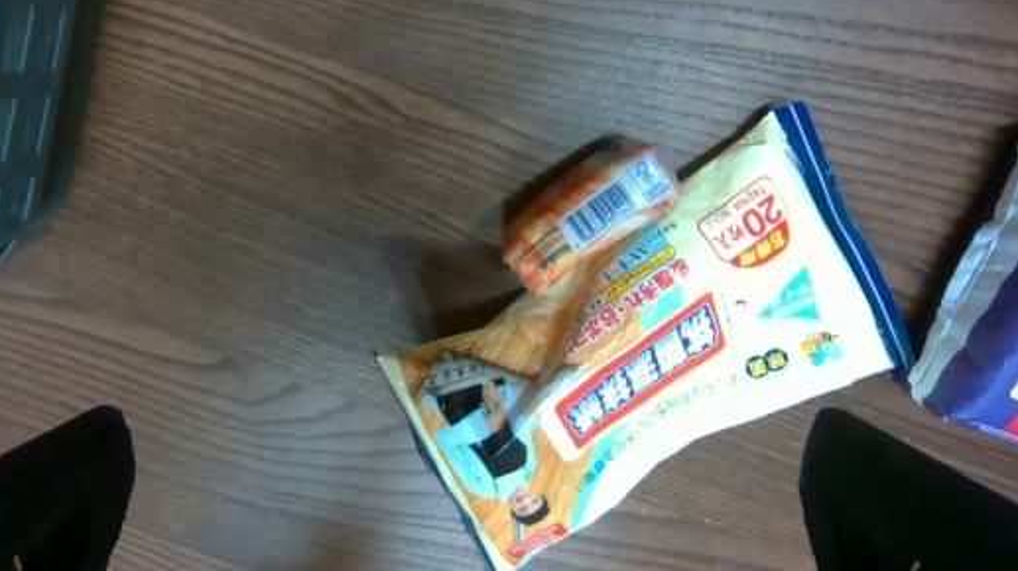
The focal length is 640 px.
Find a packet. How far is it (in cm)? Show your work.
Location: (713, 316)
Endpoints: (421, 454), (855, 230)
Apparent span = sqrt((855 - 421)**2 + (454 - 230)**2) = 488 px
True span ~ 22.0 cm
Depth = focal length * true span / apparent span = 640 * 22.0 / 488 = 28.9 cm
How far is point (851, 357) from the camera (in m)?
0.298
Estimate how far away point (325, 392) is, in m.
0.334
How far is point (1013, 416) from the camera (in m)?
0.258
